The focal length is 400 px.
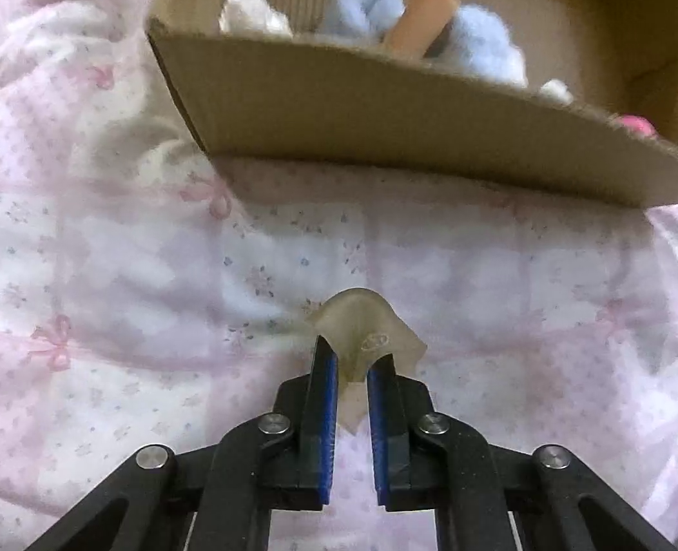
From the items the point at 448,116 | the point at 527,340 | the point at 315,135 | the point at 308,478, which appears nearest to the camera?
the point at 308,478

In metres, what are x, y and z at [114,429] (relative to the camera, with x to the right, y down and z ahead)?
(-0.080, 0.057, 0.119)

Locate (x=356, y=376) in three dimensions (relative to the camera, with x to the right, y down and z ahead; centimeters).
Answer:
(0.5, 3.3, 12.7)

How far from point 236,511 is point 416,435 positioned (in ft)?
0.134

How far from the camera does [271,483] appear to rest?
0.232ft

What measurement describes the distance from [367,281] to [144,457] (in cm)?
10.1

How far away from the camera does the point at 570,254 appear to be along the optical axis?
168mm

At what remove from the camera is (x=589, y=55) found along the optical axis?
0.665ft

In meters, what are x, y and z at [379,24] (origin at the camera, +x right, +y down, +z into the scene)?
(0.016, -0.103, 0.139)

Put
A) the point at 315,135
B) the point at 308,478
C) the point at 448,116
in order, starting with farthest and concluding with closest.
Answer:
the point at 315,135 → the point at 448,116 → the point at 308,478

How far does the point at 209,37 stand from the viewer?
0.066 metres

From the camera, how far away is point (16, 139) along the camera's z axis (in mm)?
128

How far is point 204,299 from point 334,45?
9.9 cm

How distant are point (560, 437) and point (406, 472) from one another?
0.124 meters

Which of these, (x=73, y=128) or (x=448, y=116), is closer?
(x=448, y=116)

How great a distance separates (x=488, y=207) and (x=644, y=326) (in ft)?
0.381

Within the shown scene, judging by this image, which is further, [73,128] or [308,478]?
[73,128]

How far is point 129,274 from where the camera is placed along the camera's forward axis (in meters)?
0.133

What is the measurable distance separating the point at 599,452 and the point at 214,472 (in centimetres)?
18.0

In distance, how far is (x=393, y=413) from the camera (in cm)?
8.7

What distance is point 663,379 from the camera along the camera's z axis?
165mm

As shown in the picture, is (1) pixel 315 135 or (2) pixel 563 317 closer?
(1) pixel 315 135

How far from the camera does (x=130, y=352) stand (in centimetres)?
13.0
